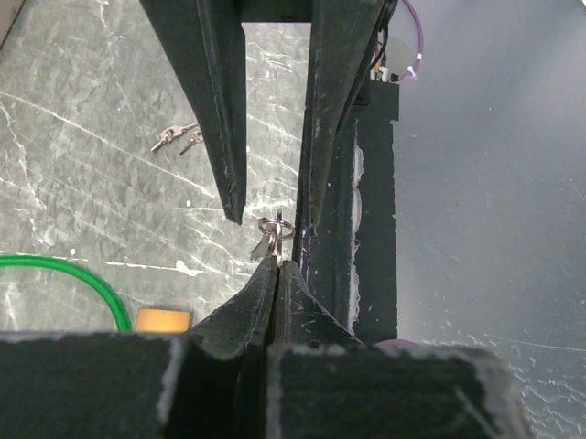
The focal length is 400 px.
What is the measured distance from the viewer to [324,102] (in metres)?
0.11

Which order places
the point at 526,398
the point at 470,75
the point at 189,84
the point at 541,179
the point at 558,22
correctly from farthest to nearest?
the point at 558,22 → the point at 470,75 → the point at 541,179 → the point at 526,398 → the point at 189,84

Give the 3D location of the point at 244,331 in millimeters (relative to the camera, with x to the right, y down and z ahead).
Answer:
(-10, 23, 80)

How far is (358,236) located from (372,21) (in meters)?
0.40

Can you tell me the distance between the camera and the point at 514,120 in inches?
22.76

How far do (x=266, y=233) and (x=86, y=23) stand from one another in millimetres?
428

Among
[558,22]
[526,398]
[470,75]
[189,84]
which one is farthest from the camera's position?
[558,22]

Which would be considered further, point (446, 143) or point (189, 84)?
point (446, 143)

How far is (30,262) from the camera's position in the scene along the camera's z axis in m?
0.44

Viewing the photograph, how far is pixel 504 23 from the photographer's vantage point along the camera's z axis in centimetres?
65.2

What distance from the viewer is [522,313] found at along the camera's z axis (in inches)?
18.50

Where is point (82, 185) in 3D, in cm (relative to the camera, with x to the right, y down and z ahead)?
(-26.0, -4.3, 49.1)

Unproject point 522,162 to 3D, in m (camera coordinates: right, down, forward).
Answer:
(0.324, -0.081, 0.551)

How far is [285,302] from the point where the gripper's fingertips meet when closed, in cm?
5.1

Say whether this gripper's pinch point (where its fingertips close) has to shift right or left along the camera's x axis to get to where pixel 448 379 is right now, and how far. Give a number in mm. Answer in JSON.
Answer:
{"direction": "right", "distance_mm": 17}

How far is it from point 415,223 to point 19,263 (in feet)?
1.53

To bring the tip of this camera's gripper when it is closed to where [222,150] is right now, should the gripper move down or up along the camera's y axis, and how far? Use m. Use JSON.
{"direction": "up", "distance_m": 0.040}

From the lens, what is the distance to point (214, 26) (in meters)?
0.11

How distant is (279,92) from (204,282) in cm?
28.8

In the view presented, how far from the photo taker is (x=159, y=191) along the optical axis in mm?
495

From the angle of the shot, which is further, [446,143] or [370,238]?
[446,143]

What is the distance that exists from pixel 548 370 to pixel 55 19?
0.81 metres

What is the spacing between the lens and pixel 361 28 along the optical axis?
10.1cm

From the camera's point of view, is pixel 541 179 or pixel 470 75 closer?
pixel 541 179

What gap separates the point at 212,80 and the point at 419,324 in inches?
16.37

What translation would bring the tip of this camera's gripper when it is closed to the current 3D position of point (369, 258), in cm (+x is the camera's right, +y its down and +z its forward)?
(9.7, 2.9, 33.0)

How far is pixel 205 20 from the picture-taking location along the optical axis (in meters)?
0.10
